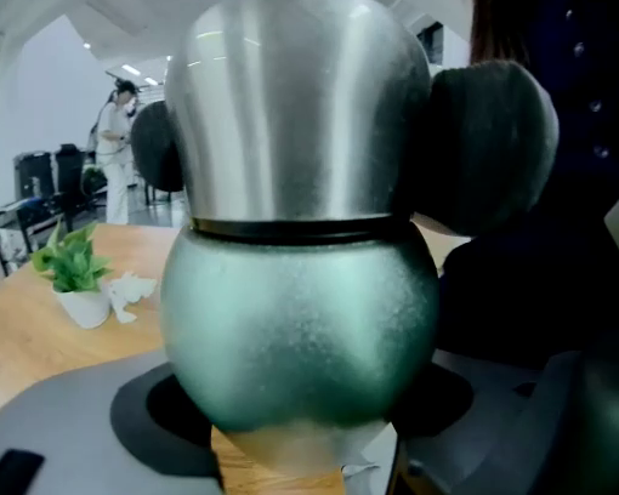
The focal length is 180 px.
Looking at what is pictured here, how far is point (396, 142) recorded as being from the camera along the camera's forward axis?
41 millimetres

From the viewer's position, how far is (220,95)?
0.031 metres

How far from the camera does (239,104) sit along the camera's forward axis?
3.3 cm

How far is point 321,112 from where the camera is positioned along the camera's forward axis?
0.112 feet

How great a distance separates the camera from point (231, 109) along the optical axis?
1.30 inches

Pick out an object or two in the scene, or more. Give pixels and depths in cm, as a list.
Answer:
- silver lid [296,102]: 3.4 cm

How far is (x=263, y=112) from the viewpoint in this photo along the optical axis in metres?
0.035

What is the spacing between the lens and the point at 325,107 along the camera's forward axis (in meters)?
0.033
